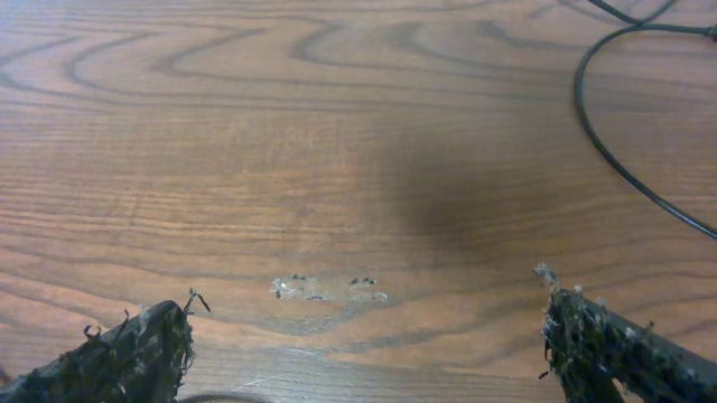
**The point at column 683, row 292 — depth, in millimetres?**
Somewhere near 227 millimetres.

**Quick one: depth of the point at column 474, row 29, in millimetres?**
The point at column 474, row 29 sits about 323 millimetres away.

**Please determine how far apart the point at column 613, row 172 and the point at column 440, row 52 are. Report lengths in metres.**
It's about 0.167 metres.

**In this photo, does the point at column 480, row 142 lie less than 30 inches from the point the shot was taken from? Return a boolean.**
True

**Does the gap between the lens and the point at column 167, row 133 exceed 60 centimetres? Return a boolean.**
False

